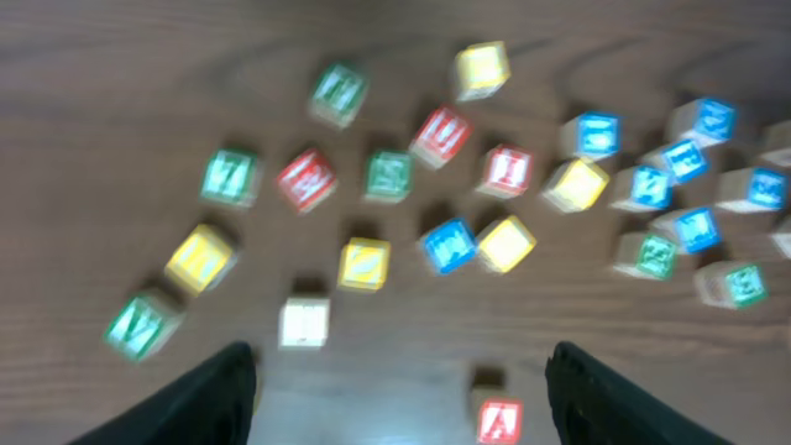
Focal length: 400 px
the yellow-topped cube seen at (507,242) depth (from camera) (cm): 30.4
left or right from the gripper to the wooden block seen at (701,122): right
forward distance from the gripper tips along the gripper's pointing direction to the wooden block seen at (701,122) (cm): 26.2
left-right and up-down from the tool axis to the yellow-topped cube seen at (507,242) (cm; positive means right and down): [8.2, 7.5]
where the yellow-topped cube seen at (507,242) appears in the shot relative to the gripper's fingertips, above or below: above
